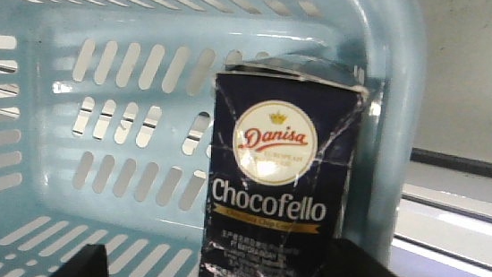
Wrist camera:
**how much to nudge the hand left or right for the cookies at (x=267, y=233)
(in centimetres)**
About 1.4 centimetres right.

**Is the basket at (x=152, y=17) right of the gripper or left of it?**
It's left for the basket at (x=152, y=17).

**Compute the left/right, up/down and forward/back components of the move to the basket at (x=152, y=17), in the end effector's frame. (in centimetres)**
Go 3.9 centimetres left, 5.8 centimetres up and 19.7 centimetres forward.

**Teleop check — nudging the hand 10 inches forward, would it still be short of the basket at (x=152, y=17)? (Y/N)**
N.

